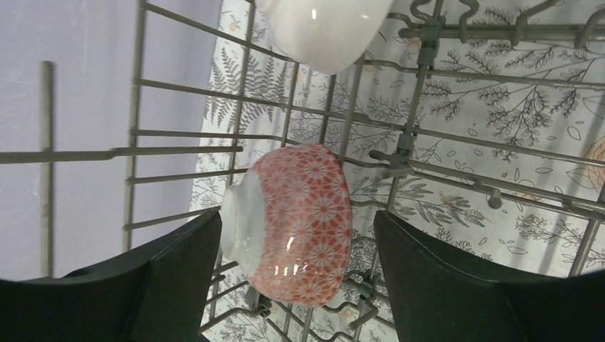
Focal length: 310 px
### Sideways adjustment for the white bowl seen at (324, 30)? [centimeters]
1.4 to the right

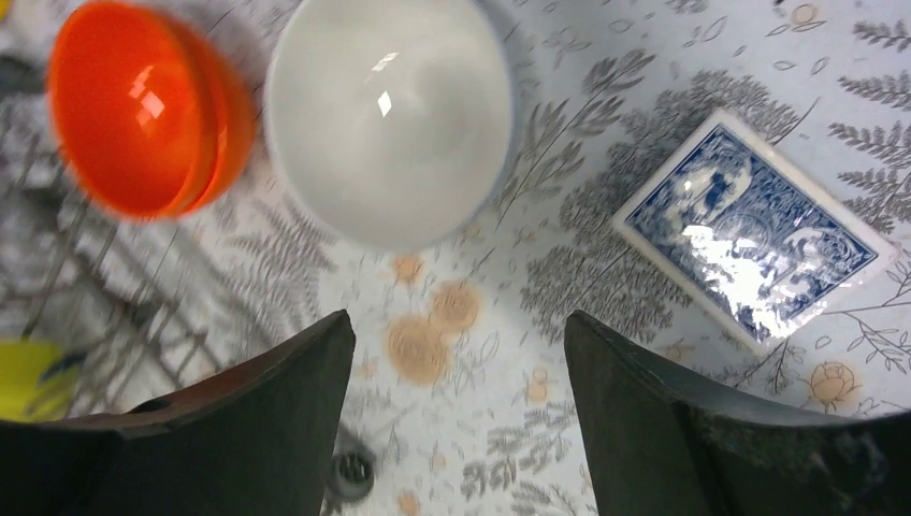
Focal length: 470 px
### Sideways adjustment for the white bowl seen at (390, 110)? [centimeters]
3.8 to the left

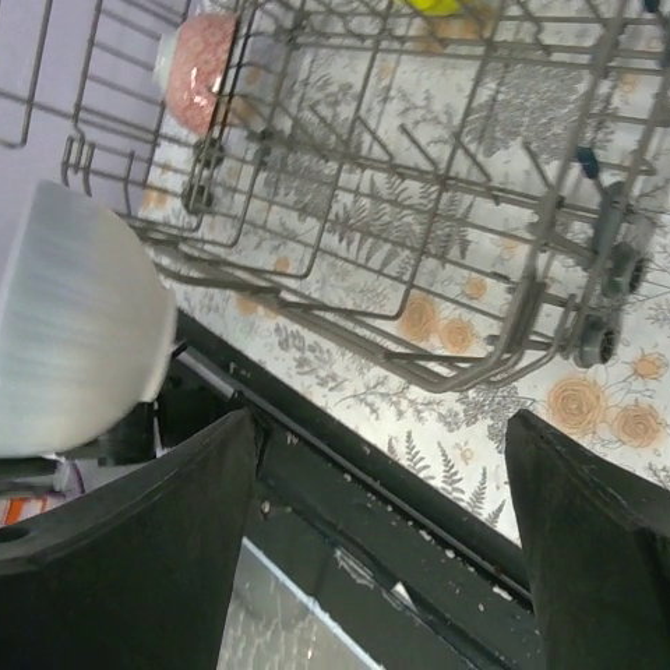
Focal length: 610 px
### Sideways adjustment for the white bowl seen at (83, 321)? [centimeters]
11.3 to the left

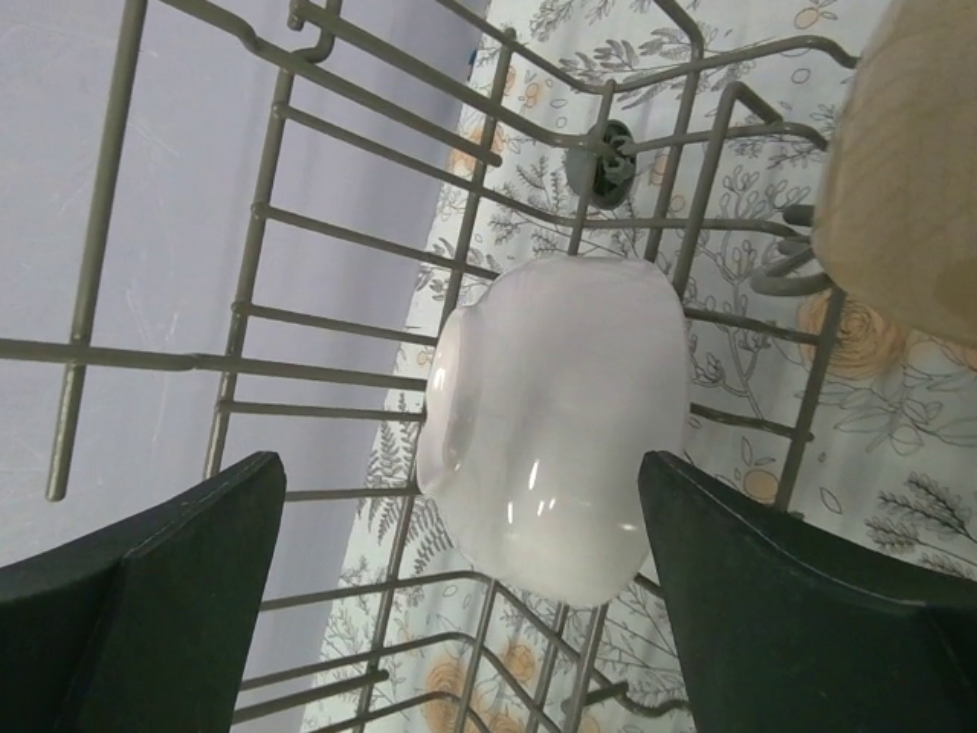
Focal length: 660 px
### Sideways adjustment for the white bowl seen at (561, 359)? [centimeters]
2.4 to the right

